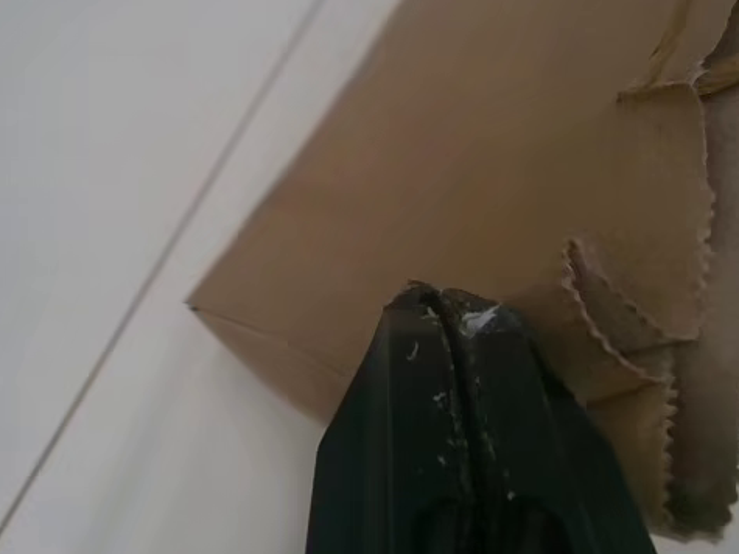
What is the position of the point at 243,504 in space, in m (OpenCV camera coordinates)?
(-0.037, 0.067, 0.184)

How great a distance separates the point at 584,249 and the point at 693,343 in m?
0.02

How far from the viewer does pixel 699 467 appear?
72 millimetres

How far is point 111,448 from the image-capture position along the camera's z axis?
19.9 cm

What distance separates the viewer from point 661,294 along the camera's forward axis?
3.01 inches

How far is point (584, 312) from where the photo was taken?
2.91 inches

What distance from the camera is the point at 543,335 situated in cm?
7.8

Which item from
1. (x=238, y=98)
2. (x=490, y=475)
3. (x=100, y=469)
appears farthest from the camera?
(x=238, y=98)

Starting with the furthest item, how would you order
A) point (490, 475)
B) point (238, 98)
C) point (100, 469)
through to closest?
point (238, 98) > point (100, 469) > point (490, 475)

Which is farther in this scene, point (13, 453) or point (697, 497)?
point (13, 453)

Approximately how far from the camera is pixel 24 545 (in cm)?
19.2

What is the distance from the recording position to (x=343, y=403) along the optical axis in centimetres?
7.3

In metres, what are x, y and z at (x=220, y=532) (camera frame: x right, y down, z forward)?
(-0.043, 0.075, 0.182)

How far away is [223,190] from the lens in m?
0.23

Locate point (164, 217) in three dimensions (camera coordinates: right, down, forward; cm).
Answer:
(-7.7, -2.3, 23.3)

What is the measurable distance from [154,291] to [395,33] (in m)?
0.14

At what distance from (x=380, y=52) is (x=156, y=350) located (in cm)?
14.1

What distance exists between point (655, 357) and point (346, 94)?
186 millimetres

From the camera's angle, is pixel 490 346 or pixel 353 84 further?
pixel 353 84

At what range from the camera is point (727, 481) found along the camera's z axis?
0.241ft

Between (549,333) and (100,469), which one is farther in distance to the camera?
(100,469)

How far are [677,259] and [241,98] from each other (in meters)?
0.21

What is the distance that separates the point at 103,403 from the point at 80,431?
11mm
